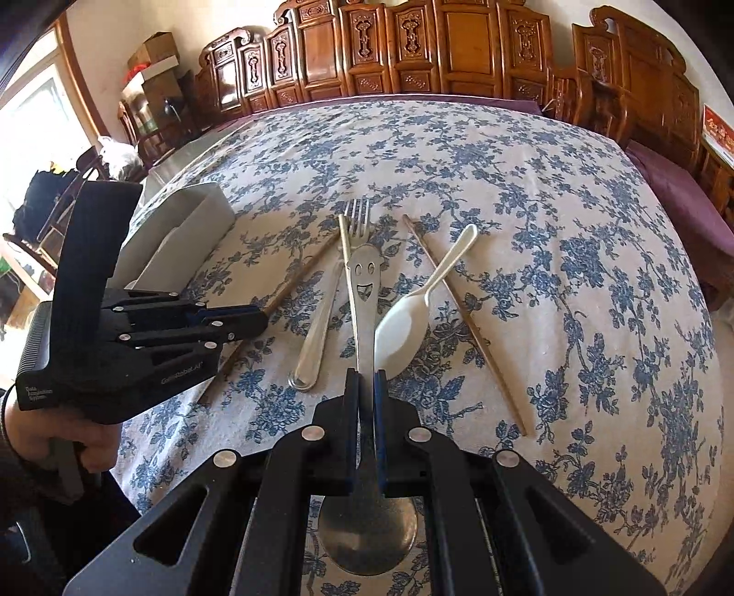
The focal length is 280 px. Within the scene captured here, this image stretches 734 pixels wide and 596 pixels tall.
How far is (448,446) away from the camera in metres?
0.072

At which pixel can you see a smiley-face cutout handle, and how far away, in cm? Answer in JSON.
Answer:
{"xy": [363, 275], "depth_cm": 14.2}

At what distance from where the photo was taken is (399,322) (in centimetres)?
17.4

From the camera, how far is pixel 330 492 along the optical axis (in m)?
0.066

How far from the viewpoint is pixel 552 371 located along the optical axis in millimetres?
151

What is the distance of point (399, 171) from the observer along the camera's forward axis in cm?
31.2

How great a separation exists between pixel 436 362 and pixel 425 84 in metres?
1.262

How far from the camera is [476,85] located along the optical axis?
2.703 feet

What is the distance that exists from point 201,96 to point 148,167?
632 millimetres

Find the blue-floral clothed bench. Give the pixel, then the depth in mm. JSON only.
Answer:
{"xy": [526, 221], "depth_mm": 231}

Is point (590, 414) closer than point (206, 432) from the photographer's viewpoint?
Yes

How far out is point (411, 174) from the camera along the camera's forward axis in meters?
0.305

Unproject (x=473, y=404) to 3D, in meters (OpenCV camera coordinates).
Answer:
(0.064, 0.056, 0.153)

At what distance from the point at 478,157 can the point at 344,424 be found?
0.365 meters

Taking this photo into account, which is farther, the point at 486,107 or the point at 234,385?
the point at 486,107

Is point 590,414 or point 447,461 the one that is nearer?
point 447,461

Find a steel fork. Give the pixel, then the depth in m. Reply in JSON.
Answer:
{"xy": [319, 330], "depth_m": 0.202}

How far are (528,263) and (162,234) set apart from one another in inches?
17.48

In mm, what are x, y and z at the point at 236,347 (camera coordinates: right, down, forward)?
(-103, 30, 207)

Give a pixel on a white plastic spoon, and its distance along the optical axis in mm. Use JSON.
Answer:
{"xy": [406, 322], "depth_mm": 173}

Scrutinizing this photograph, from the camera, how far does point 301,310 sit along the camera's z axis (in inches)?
8.50
